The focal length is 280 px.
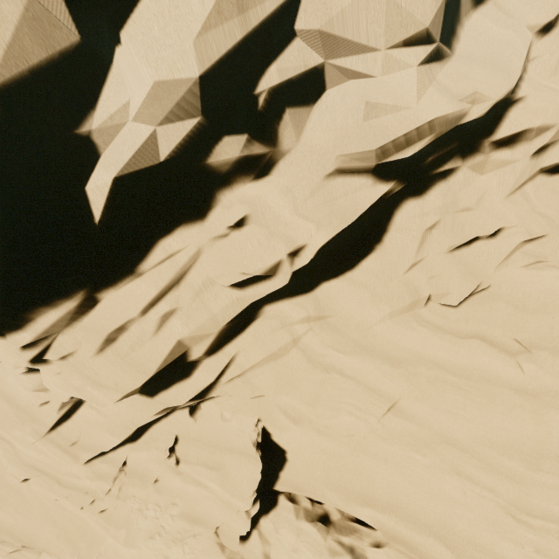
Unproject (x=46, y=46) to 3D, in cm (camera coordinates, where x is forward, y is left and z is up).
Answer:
(369, 307, 307)

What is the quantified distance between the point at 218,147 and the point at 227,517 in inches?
423

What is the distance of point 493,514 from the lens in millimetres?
7434

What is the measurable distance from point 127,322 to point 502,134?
969cm

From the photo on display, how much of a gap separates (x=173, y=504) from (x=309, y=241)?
10.4m

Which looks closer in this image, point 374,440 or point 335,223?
point 335,223

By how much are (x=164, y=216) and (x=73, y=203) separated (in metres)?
1.57

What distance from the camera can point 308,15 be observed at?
165 inches

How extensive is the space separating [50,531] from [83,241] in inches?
542

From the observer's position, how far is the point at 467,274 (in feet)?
27.3

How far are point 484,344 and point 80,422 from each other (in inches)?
553

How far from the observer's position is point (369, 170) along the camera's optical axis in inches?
226

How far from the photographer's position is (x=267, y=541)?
9094mm

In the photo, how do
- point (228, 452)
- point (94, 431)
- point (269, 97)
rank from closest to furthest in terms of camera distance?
point (269, 97)
point (228, 452)
point (94, 431)

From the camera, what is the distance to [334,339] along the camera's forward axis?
8.81m

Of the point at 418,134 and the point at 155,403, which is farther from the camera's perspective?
the point at 155,403

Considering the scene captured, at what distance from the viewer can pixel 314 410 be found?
887cm

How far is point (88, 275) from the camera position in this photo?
238 inches

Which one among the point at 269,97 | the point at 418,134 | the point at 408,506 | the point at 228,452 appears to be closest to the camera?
the point at 269,97

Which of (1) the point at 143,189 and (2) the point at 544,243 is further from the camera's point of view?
(2) the point at 544,243

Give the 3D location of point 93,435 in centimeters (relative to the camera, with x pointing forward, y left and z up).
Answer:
(1016, 678, -567)

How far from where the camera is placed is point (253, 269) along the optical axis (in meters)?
6.46

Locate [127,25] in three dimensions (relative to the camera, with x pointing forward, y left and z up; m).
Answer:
(3.75, 2.04, 3.40)
